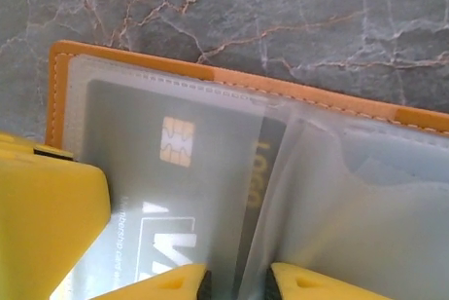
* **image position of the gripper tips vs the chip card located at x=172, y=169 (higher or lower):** lower
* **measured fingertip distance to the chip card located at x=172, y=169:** 32mm
